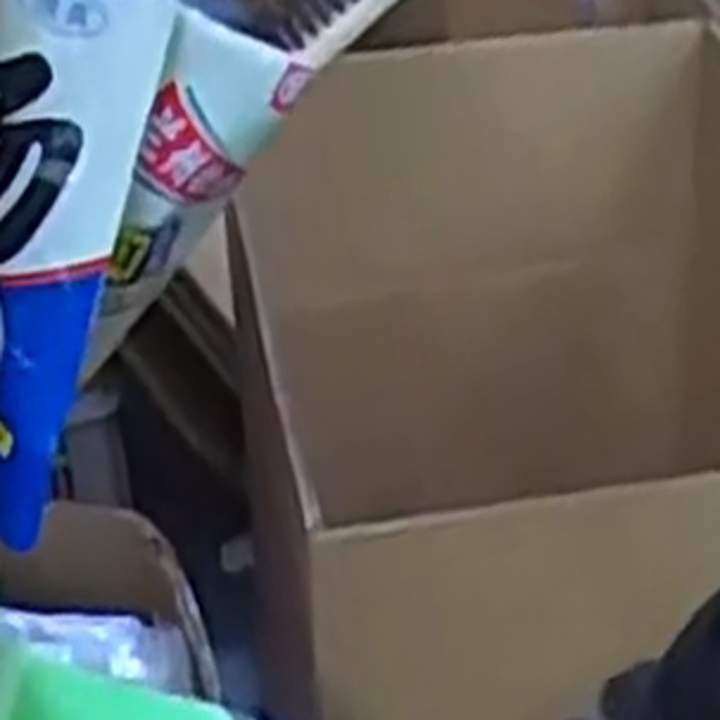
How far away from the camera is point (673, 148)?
1.315 m

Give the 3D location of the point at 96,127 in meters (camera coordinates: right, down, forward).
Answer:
(-0.072, -0.064, 0.497)

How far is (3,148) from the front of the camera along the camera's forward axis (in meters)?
0.495

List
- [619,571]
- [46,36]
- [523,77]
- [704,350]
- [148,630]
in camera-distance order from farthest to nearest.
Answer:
[704,350] → [523,77] → [148,630] → [619,571] → [46,36]

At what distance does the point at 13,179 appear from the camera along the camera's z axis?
0.494 meters

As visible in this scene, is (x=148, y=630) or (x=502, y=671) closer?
(x=502, y=671)

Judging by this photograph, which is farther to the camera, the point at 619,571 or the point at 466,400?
the point at 466,400

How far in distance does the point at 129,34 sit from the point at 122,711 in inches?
8.53

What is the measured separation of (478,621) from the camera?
85.1cm

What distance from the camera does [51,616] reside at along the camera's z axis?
0.968 metres

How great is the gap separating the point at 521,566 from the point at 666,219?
576 millimetres

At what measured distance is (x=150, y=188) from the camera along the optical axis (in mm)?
505

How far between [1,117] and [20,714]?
193 mm

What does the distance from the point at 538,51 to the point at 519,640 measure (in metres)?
0.572

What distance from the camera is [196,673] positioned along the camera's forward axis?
0.935 m

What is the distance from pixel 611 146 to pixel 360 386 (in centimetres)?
24.9

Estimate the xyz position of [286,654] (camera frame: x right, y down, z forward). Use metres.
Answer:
(-0.074, 0.298, 1.812)

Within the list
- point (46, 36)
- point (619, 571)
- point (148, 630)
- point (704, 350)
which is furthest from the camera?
point (704, 350)

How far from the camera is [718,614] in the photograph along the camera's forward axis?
0.425m

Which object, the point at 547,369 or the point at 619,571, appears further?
the point at 547,369

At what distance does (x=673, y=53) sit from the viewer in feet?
4.308

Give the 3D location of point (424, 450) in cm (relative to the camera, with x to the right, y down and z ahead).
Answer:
(4.9, 6.9, 136.1)

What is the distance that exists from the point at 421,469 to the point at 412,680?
0.520 meters
